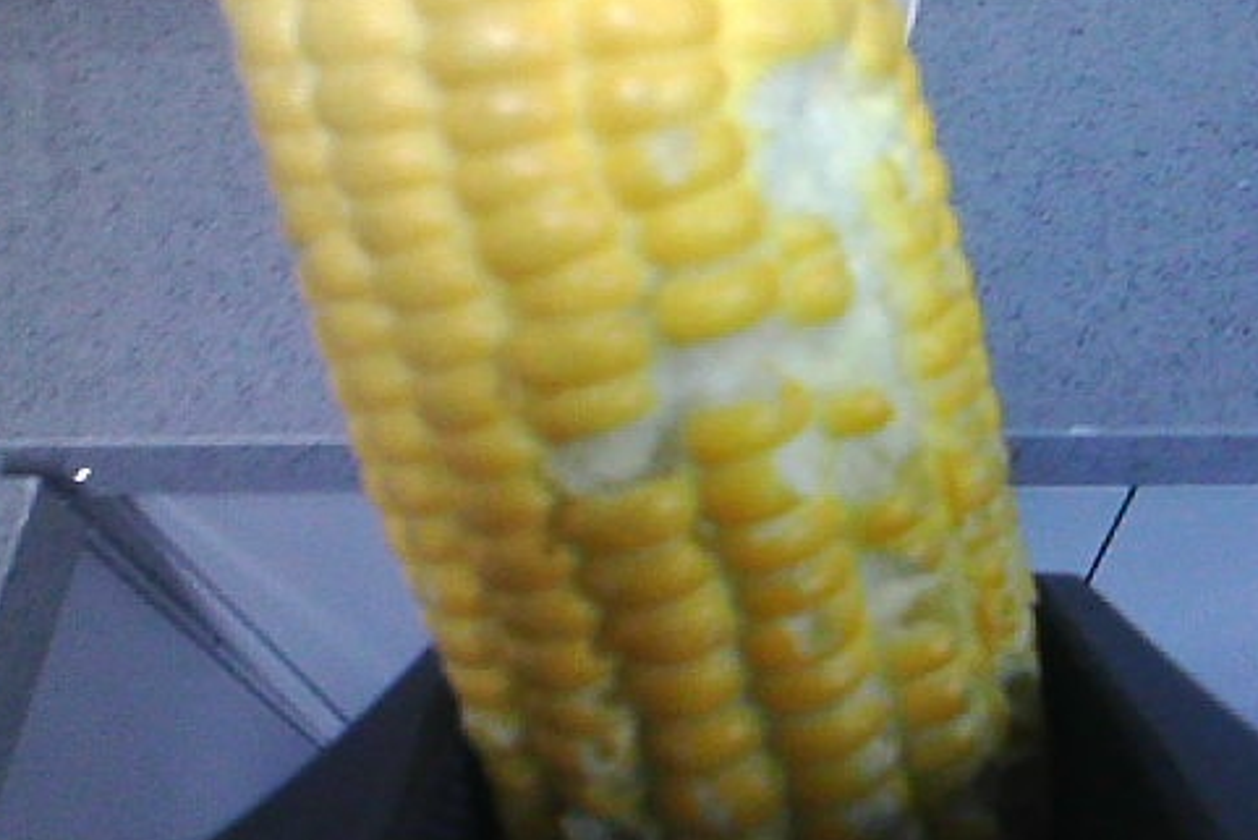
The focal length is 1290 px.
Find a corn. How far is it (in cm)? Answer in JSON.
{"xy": [608, 171], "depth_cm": 7.5}
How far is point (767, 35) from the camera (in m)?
0.08
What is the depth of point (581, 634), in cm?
8.3
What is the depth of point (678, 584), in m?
0.08
